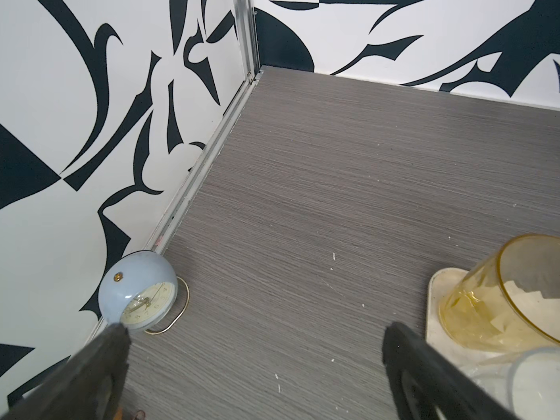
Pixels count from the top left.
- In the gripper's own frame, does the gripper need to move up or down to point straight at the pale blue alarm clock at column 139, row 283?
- down
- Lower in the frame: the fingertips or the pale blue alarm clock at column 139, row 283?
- the fingertips
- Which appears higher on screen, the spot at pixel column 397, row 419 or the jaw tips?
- the jaw tips
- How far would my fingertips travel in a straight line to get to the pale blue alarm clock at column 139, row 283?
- roughly 239 millimeters
